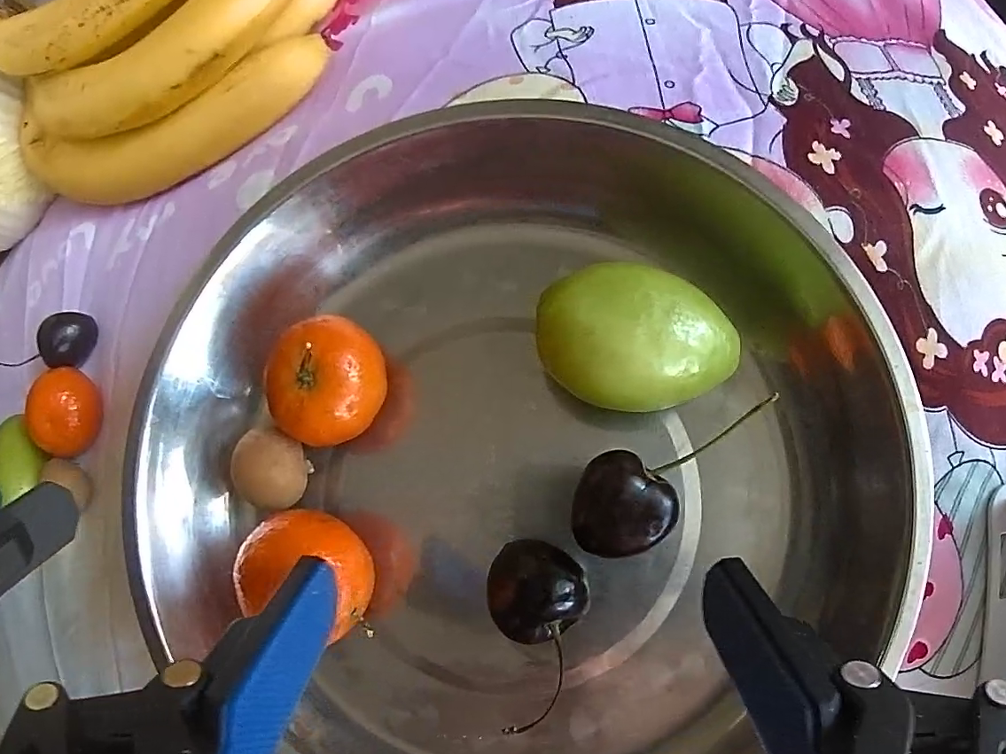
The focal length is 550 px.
Would the green fruit located at (630, 338) be narrow enough for fingers opened to 20 mm? Return a boolean.
Answer:
False
To get to the dark cherry located at (69, 334), must the steel bowl located at (428, 229) move right or left in the picture?
Answer:
Left.
Is the green fruit located at (630, 338) to the left or right of the dark cherry located at (69, 334) in the image?
Answer:
Right.
